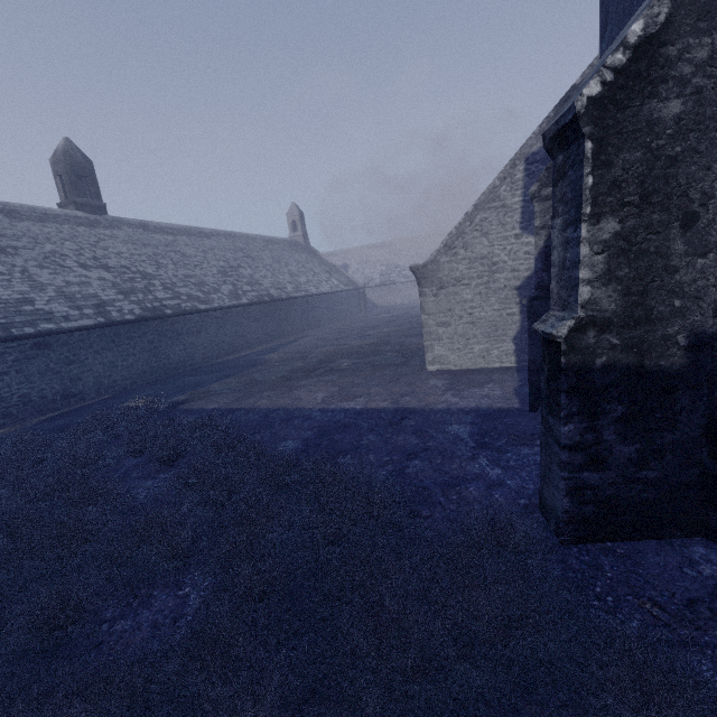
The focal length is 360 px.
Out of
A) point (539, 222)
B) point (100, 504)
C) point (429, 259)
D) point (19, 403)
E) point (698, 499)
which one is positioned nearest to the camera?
point (698, 499)

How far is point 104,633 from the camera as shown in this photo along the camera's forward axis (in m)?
3.40

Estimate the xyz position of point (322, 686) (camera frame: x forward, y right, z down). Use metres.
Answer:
(2.48, -0.25, 2.27)

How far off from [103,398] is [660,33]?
17.3 meters

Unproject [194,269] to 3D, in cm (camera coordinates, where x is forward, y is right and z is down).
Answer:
(2234, -1023, -555)

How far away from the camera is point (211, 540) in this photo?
13.1 ft

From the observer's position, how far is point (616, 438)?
135 inches

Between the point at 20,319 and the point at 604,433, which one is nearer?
the point at 604,433

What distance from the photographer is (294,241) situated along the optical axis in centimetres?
3941

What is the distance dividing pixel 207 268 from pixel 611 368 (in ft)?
79.6

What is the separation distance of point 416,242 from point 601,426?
51.1m

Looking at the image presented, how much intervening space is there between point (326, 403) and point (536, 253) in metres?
5.91

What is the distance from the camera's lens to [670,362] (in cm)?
324

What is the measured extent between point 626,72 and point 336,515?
4794 mm

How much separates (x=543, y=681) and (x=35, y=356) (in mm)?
16192

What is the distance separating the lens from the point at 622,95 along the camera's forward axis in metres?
2.84

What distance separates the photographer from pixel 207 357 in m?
19.5

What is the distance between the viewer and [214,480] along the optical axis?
5547mm

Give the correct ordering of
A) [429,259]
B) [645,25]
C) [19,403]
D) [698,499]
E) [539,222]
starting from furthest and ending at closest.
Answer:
[19,403] > [429,259] > [539,222] > [698,499] > [645,25]

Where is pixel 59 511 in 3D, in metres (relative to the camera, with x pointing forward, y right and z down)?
(5.15, -4.29, 2.20)

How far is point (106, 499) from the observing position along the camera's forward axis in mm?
5395

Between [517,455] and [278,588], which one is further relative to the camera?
[517,455]

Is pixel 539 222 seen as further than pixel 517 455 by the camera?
Yes
